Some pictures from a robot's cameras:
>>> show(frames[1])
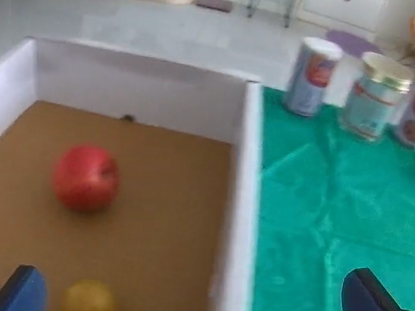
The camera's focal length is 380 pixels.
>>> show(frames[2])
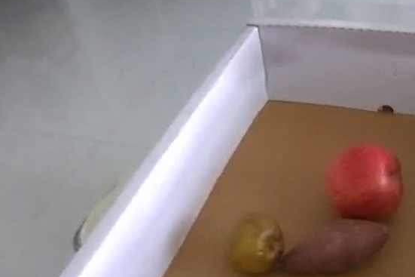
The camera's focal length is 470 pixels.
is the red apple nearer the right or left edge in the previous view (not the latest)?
left
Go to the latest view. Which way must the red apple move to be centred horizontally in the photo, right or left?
left
